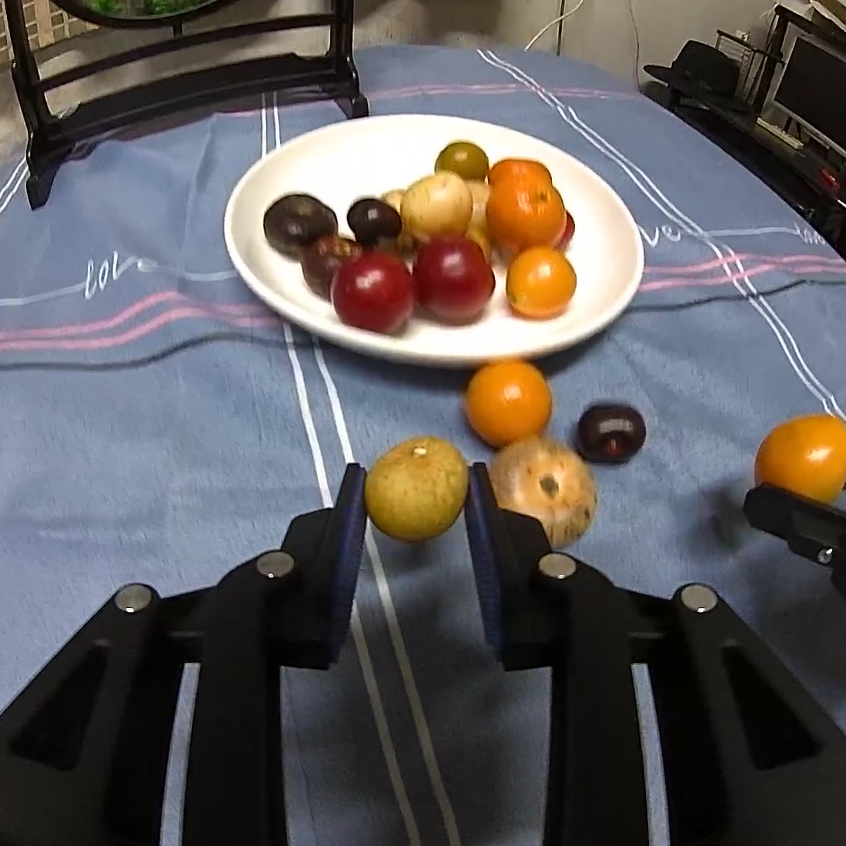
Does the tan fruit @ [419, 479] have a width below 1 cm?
No.
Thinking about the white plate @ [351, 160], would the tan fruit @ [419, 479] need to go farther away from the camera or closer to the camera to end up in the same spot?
farther
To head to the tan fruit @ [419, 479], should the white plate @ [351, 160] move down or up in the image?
down
